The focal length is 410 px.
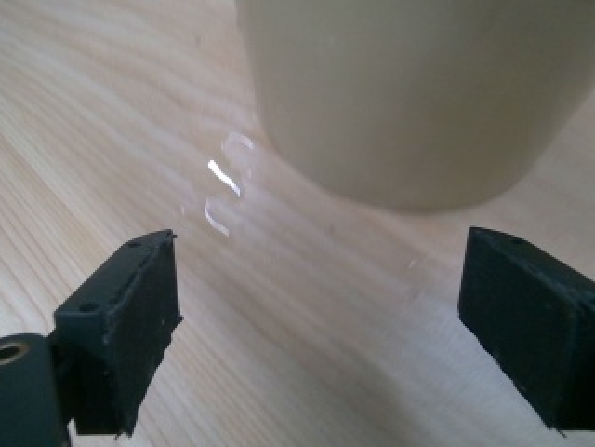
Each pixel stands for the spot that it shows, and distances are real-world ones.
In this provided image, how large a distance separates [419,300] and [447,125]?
2.38 inches

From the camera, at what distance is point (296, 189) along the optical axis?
6.63 inches

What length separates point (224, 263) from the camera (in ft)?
0.493

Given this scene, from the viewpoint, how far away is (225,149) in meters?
0.179

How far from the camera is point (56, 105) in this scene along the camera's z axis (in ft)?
0.631

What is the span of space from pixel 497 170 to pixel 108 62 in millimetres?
194

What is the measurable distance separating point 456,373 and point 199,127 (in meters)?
0.144

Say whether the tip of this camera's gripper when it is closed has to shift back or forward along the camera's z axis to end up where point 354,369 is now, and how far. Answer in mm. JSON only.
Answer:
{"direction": "forward", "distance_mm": 19}

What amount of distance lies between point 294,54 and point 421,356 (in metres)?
0.105

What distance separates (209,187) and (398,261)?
0.268ft

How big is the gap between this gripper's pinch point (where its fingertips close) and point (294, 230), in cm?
4.6

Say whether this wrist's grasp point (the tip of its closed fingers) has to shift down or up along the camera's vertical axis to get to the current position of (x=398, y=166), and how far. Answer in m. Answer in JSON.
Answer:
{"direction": "up", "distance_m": 0.026}

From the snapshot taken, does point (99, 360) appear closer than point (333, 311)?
Yes

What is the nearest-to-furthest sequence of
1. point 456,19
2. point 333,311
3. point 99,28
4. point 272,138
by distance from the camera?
1. point 456,19
2. point 333,311
3. point 272,138
4. point 99,28

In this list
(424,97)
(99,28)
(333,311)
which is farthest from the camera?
(99,28)

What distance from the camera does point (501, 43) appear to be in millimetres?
98

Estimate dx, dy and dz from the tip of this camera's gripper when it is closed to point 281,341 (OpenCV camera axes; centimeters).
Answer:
(-1.0, 3.3, 2.3)

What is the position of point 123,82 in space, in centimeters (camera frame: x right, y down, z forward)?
(-8.8, -7.1, 20.1)

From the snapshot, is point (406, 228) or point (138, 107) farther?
point (138, 107)

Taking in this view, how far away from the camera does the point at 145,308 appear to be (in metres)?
0.074

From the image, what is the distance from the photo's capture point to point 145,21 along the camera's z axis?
0.748ft

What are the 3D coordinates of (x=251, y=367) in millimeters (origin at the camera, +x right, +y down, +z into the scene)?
(-15, 47, 131)

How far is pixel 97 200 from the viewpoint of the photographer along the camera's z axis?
16.4 centimetres

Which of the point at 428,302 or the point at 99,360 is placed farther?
the point at 428,302

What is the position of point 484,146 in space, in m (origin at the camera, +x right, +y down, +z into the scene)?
(0.061, -0.025, 0.133)

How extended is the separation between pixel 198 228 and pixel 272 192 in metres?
0.033

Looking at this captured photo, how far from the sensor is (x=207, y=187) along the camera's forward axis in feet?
0.551
